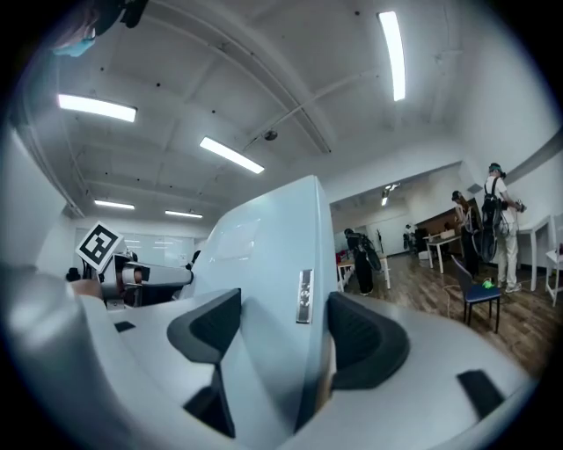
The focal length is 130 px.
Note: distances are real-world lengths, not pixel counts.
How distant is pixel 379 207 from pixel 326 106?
5.81m

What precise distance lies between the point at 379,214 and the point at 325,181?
480.6cm

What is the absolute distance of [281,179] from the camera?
12.362 ft

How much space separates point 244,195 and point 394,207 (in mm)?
6946

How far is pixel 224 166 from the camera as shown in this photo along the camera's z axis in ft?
10.70

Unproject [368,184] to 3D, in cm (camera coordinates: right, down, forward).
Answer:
(175.4, -87.5, 240.7)

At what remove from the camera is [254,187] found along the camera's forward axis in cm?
442.1

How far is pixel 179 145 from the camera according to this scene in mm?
2262

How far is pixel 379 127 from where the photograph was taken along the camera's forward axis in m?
2.21

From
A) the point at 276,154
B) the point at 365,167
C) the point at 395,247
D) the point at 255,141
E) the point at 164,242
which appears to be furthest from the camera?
the point at 395,247

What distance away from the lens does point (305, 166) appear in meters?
3.31

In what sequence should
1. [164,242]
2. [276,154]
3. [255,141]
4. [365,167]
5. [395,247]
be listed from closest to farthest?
[255,141] → [365,167] → [276,154] → [164,242] → [395,247]

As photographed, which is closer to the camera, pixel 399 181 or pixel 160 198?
pixel 399 181

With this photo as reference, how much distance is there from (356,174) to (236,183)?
3.49 m

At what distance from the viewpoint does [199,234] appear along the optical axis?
5.09 metres

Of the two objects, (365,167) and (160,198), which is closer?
(365,167)

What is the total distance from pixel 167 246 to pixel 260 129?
16.077 ft

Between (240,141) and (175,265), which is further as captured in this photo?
(175,265)

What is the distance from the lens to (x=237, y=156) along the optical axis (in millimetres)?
1971

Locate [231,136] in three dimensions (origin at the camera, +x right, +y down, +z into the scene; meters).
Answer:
(-1.100, -1.923, 2.422)

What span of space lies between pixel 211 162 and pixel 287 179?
2.11 metres

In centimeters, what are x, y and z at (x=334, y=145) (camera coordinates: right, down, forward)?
(123.6, -194.8, 278.7)

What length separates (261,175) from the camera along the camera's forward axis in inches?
152.22
